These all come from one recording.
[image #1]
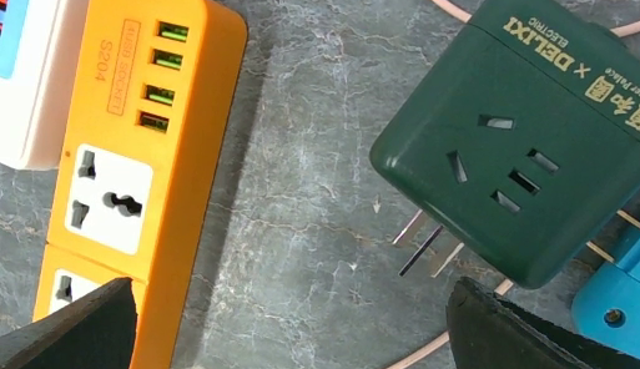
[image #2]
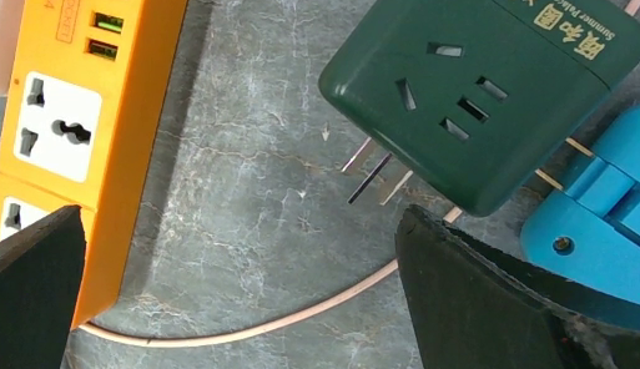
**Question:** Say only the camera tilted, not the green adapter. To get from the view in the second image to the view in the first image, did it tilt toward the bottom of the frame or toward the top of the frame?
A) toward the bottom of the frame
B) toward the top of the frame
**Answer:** B

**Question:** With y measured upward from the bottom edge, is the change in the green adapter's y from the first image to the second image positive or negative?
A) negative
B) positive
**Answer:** B

